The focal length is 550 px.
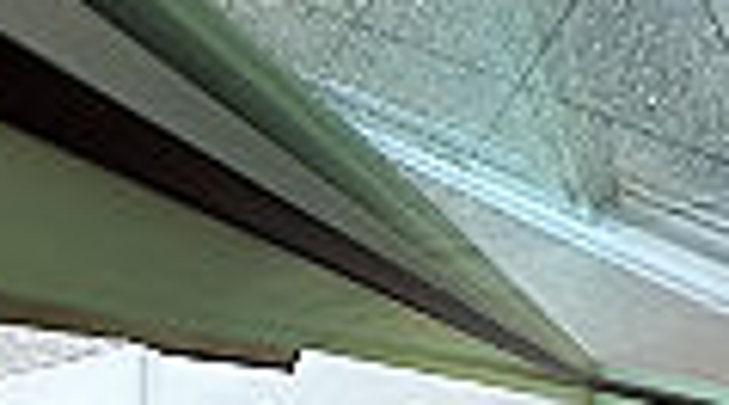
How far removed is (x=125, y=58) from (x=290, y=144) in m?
0.068

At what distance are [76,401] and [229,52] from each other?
1.582 m

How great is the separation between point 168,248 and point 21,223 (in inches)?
1.71

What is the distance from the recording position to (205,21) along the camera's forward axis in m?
0.158

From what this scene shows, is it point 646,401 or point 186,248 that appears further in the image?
point 646,401

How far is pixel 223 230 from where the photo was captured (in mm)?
175

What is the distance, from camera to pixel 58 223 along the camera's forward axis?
13.8 centimetres

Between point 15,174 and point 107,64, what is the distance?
32 millimetres

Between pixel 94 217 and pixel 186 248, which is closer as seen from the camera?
pixel 94 217

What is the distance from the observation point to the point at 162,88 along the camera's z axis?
144 millimetres

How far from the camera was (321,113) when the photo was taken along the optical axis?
0.677ft

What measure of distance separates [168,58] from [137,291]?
0.071m

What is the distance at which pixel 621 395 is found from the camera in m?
0.996

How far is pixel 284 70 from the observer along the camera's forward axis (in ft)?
0.628

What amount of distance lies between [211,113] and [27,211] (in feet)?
0.175

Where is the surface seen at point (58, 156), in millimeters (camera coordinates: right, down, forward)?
(-69, -10, 126)

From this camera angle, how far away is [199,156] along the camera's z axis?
0.154 meters

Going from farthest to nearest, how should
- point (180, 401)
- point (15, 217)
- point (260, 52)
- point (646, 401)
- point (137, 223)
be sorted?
point (180, 401) > point (646, 401) > point (260, 52) > point (137, 223) > point (15, 217)

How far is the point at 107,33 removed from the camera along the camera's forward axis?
130 millimetres

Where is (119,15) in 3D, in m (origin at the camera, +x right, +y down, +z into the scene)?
(-0.058, -0.045, 0.134)

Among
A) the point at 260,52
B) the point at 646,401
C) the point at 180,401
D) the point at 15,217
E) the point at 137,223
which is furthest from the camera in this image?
the point at 180,401

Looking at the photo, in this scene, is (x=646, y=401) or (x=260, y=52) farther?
(x=646, y=401)

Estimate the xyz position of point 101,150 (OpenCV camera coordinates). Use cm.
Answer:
(-6.2, -1.2, 13.1)
